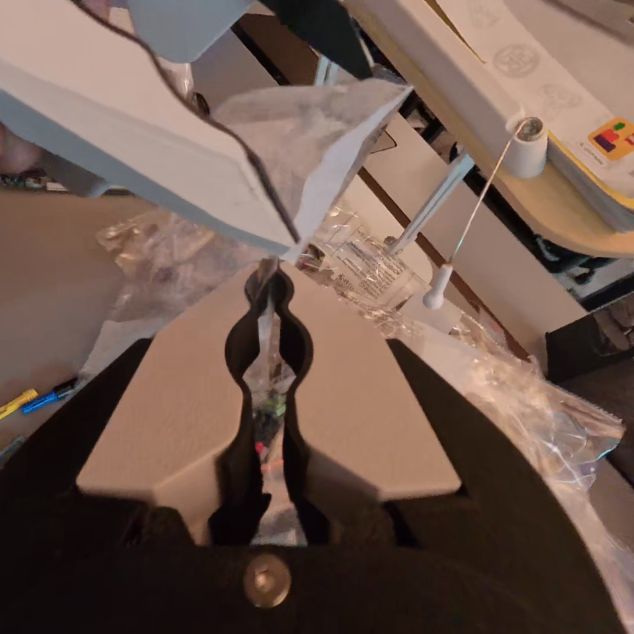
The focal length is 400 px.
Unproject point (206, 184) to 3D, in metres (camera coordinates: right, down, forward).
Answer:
(-0.023, -0.028, 0.080)

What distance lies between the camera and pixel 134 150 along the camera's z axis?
2.82 inches

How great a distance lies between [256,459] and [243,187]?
6.55 inches

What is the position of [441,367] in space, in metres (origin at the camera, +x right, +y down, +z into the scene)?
(0.080, 0.033, 0.283)

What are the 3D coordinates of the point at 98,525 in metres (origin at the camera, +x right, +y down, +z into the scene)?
(-0.032, 0.030, 0.056)

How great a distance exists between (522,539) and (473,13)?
24.2 centimetres

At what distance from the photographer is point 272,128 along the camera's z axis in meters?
0.117

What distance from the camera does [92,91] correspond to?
6.5 cm

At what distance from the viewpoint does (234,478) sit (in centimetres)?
7.3

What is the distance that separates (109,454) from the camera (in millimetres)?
66

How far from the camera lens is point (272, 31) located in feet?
1.678

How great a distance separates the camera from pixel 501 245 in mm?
516

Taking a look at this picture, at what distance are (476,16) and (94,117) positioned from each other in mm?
220

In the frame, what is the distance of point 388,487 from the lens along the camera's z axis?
6.7cm

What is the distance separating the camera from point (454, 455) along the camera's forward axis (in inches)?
2.88
